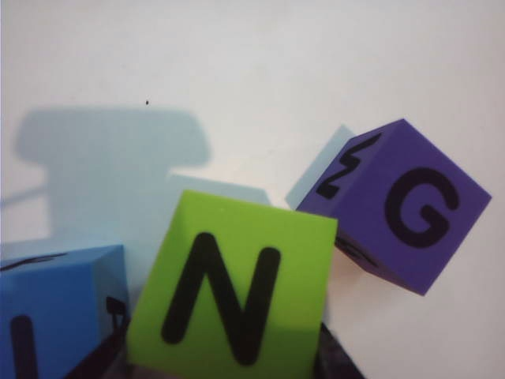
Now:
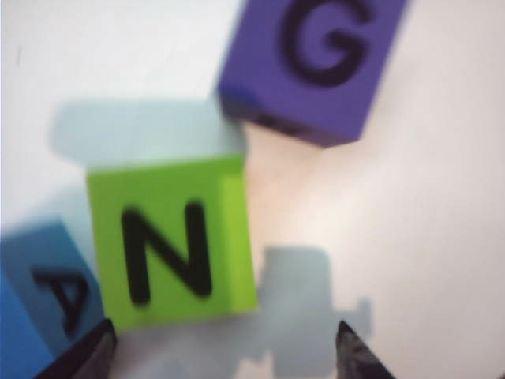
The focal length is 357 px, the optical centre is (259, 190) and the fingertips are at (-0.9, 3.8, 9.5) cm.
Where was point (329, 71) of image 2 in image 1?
[414, 235]
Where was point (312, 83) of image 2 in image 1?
[398, 237]
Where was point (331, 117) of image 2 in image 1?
[406, 269]
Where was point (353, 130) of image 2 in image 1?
[421, 286]
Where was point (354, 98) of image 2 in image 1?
[427, 262]
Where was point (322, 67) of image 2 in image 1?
[411, 229]
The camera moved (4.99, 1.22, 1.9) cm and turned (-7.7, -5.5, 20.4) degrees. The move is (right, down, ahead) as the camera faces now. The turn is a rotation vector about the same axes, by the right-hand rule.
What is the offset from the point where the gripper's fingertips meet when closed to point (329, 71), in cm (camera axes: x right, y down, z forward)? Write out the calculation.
Same point in image 1: (414, 235)
Lens distortion: small
Corrected for the turn = (414, 235) rotated by (7.7, 5.5, -20.4) degrees = (454, 123)
Shift in x = 454 - 329 = 125 px
Pixels from centre = 454 - 259 = 195 px
Depth = (focal length · move right - pixels from centre · move ahead) / shift = (357 · 4.99 - 195 · 1.9) / 125 = (1781.43 - 370.5) / 125 = 1410.93 / 125 = 11.3 cm
Right of the camera = (x - centre x) · depth / focal length = (329 - 259) · 11.3 / 357 = 2.2 cm
Down from the camera = (y - centre y) · depth / focal length = (71 - 190) · 11.3 / 357 = -3.8 cm
Offset = (right, down, depth) - fingertips = (2.2, -3.8, 11.3) - (-0.9, 3.8, 9.5) = (3.1, -7.6, 1.8) cm
Between the fingers? no
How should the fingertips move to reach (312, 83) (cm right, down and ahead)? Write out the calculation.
Same point in image 1: (398, 237)
Lens distortion: small
Corrected for the turn = (398, 237) rotated by (7.7, 5.5, -20.4) degrees = (438, 131)
Shift in x = 438 - 312 = 126 px
Pixels from centre = 438 - 259 = 179 px
Depth = (focal length · move right - pixels from centre · move ahead) / shift = (357 · 4.99 - 179 · 1.9) / 126 = (1781.43 - 340.1) / 126 = 1441.33 / 126 = 11.4 cm
Right of the camera = (x - centre x) · depth / focal length = (312 - 259) · 11.4 / 357 = 1.7 cm
Down from the camera = (y - centre y) · depth / focal length = (83 - 190) · 11.4 / 357 = -3.4 cm
Offset = (right, down, depth) - fingertips = (1.7, -3.4, 11.4) - (-0.9, 3.8, 9.5) = (2.6, -7.2, 1.9) cm
Between the fingers? no
